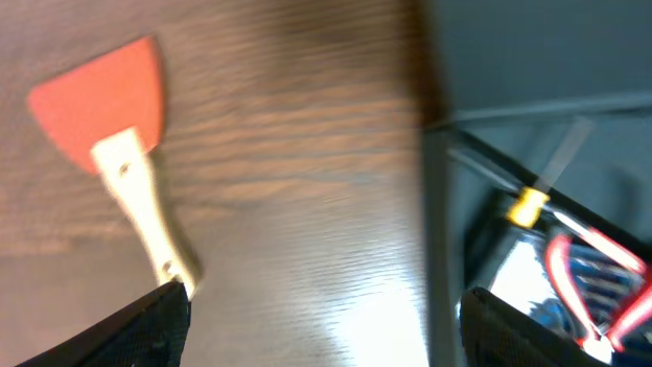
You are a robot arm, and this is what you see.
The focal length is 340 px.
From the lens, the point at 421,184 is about 24 centimetres away.
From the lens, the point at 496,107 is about 15 centimetres away.
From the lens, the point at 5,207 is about 27 centimetres away.
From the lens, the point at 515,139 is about 23 centimetres away.
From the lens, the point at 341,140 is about 24 centimetres away.
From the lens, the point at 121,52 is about 24 centimetres away.
